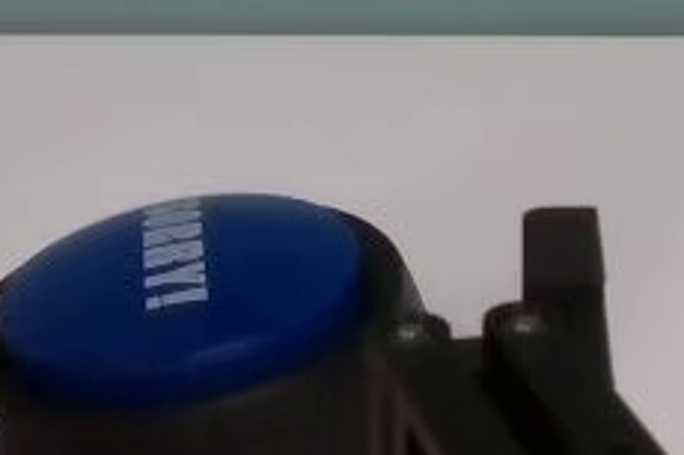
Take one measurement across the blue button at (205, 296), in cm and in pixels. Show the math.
Real span ≈ 6.2 cm
Endpoints: (2, 337), (361, 265)
Span in the image = √((361 - 2)² + (337 - 265)²) = 366 px
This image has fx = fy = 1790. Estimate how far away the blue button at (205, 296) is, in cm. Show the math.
Depth = focal length × real span / span in the image = 1790 × 6.2 / 366 = 30.3 cm
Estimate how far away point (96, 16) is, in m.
0.563
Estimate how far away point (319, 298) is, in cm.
30.6
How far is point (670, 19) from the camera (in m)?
0.511
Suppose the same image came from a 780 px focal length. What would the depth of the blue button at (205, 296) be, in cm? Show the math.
Depth = focal length × real span / span in the image = 780 × 6.2 / 366 = 13.2 cm
